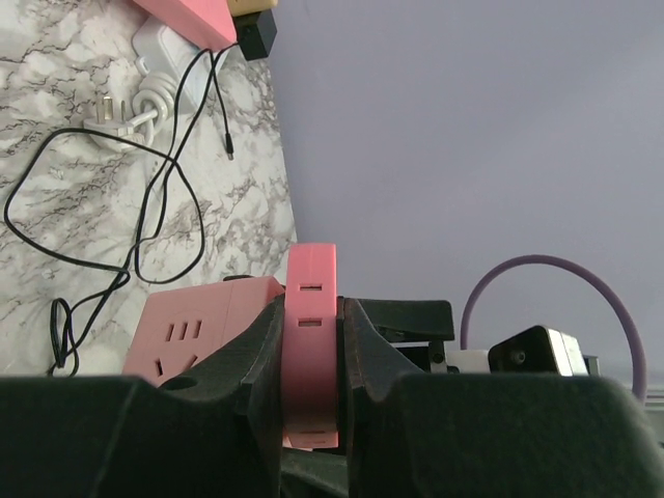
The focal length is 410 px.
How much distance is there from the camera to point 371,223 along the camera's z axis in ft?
2.597

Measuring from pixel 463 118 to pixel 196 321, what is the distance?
0.662 m

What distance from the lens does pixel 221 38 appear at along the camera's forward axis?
0.386 metres

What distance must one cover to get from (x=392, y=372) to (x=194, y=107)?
384 mm

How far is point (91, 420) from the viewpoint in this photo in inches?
1.36

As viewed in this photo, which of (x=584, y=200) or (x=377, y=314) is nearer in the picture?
(x=377, y=314)

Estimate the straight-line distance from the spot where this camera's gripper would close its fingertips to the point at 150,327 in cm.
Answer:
6.3

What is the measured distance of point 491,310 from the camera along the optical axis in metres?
0.798

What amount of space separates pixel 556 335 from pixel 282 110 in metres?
0.651

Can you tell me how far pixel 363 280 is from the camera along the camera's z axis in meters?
0.838

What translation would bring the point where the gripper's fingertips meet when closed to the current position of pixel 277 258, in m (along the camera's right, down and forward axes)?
(-0.091, -0.011, 0.541)

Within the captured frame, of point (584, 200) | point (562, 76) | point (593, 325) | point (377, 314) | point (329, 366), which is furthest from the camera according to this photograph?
point (593, 325)

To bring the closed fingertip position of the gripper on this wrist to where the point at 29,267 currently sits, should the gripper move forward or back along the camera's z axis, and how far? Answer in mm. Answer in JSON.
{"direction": "forward", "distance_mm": 102}

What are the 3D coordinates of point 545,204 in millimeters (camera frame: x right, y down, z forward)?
(372, -87, 716)

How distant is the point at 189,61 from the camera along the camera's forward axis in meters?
0.387

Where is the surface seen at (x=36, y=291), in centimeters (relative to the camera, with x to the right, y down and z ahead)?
(-19.0, 2.3, 25.5)

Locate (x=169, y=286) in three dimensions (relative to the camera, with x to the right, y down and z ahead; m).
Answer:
(-0.161, 0.032, 0.393)

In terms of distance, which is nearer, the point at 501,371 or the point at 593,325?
the point at 501,371

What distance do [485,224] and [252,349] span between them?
2.370ft

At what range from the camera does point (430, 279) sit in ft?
2.658

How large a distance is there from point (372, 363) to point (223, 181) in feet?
1.528

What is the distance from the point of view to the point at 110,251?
318mm

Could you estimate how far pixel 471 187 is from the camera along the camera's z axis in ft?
2.401

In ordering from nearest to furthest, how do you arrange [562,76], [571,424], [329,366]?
[571,424] → [329,366] → [562,76]

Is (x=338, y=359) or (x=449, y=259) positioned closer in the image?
(x=338, y=359)

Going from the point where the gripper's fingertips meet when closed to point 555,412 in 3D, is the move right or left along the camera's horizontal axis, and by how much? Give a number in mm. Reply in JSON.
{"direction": "right", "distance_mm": 25}

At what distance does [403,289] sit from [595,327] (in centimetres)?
37.0
